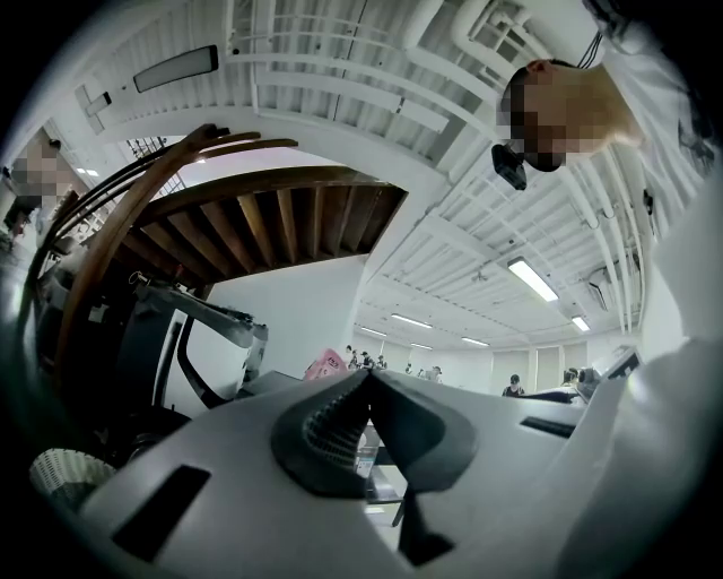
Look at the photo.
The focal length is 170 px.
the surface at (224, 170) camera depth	0.86 m.
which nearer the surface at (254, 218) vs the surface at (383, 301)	The surface at (254, 218).
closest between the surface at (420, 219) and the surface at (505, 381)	The surface at (420, 219).
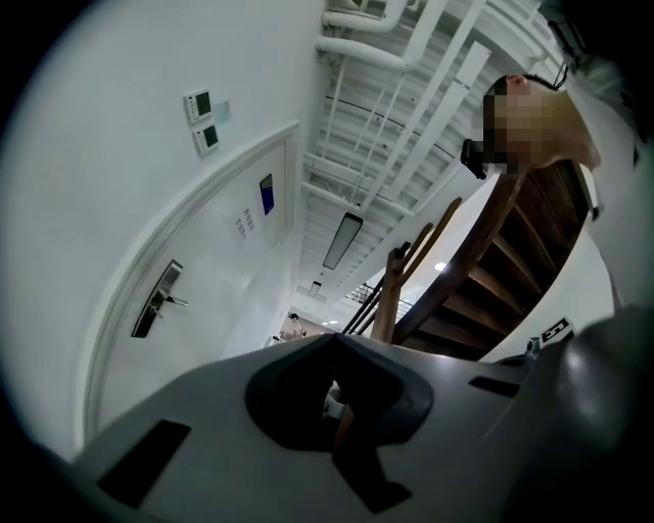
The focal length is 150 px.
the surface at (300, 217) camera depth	1.92 m.
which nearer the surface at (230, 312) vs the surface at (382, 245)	The surface at (230, 312).
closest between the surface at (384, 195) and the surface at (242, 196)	The surface at (242, 196).
